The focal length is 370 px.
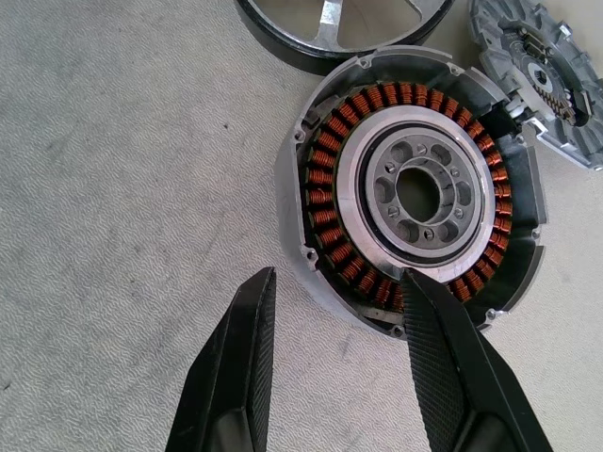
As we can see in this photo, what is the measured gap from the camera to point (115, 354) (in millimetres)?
106

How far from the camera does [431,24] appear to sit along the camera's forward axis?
13.4 cm

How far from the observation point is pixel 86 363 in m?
0.103

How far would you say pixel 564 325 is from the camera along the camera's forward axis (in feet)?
0.495

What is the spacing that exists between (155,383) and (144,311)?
0.021m

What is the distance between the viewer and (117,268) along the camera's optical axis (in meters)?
0.108

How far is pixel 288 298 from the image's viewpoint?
121 millimetres

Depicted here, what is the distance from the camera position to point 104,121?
11.4 cm

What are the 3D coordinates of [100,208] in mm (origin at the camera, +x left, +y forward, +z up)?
(59, 110, 4)

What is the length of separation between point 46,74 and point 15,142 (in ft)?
0.076

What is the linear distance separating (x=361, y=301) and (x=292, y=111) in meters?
0.072

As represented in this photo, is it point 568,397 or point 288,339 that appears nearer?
point 288,339

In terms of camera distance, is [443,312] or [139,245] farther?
[139,245]

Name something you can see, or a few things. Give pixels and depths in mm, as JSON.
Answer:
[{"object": "motor housing", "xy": [415, 187], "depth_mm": 135}]

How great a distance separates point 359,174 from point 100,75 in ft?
0.286

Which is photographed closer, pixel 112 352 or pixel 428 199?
pixel 112 352

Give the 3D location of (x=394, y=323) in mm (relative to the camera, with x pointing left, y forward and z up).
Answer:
(-28, 109, -30)

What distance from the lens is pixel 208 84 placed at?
0.126 meters
